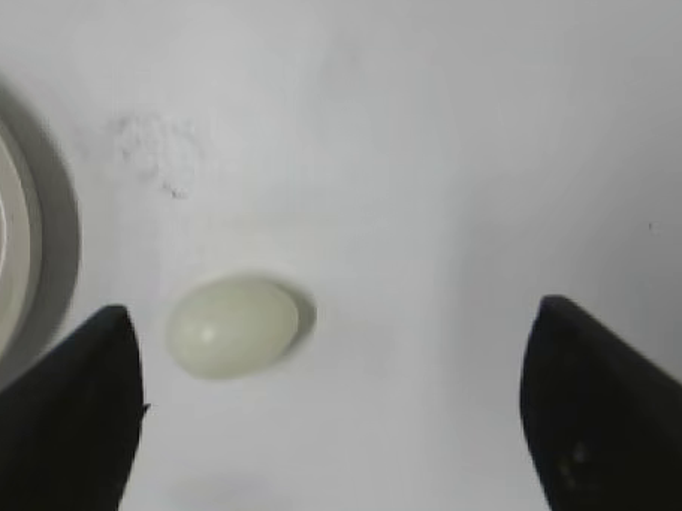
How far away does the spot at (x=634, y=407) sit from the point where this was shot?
It's 0.087 m away.
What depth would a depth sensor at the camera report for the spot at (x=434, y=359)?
Around 0.354 m.
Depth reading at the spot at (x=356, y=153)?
The spot at (x=356, y=153) sits about 0.345 m away.
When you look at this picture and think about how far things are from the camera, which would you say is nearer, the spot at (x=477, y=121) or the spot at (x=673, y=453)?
The spot at (x=673, y=453) is closer.
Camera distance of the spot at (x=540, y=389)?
About 0.113 m from the camera.
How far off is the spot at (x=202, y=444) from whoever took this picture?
The spot at (x=202, y=444) sits about 0.370 m away.
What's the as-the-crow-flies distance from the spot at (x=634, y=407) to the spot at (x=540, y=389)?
Around 0.027 m.
